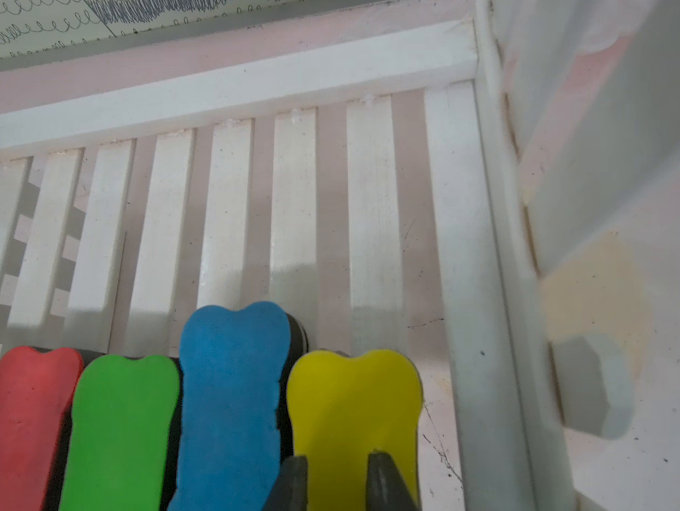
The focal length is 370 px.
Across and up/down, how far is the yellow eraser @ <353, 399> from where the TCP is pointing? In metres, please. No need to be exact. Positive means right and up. (0.01, 0.01)
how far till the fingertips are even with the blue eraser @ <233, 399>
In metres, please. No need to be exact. 0.02
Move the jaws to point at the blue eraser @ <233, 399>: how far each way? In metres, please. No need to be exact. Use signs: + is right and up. (-0.03, 0.00)
